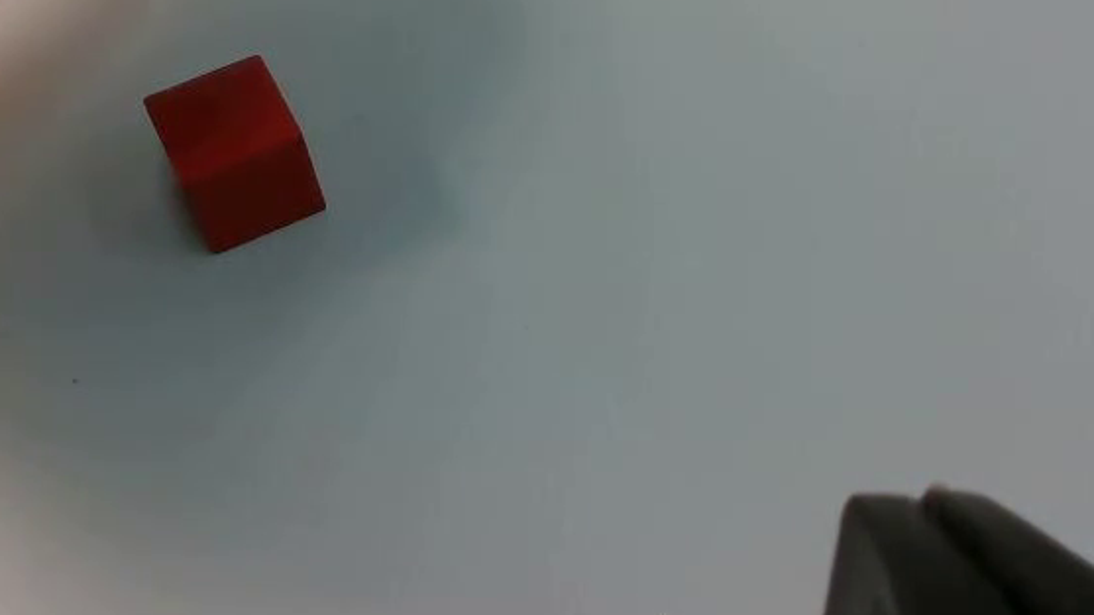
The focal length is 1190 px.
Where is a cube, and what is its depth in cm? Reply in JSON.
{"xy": [234, 152], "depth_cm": 44.7}
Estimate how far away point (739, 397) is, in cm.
42.4
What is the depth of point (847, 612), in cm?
11.6
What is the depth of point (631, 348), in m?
0.439
